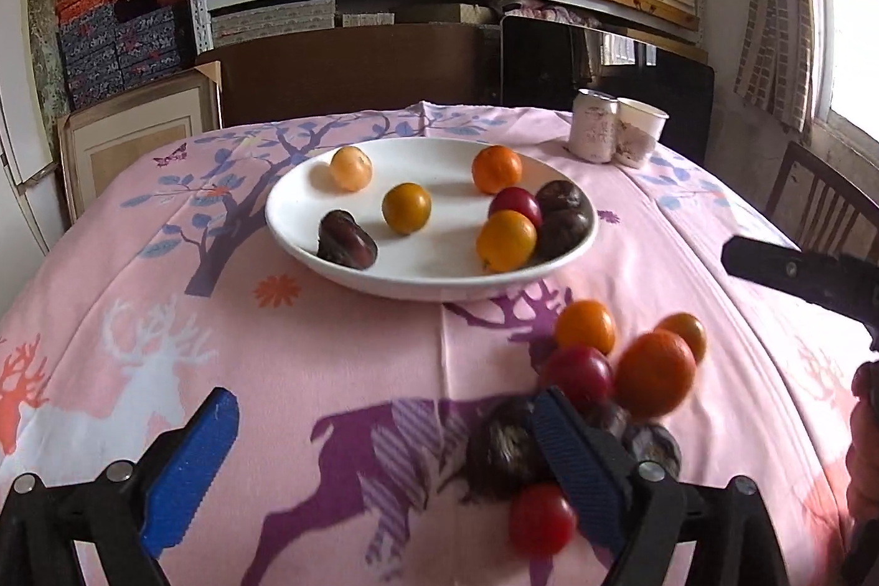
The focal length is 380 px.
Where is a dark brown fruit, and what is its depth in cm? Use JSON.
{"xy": [347, 245], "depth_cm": 22.4}
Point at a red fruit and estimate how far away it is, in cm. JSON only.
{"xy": [540, 520], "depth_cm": 11.1}
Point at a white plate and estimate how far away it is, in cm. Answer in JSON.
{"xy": [433, 264], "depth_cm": 25.8}
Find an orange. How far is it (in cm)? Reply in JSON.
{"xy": [655, 373], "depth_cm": 14.5}
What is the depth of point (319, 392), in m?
0.189
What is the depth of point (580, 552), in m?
0.116
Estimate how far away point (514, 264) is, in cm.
22.8
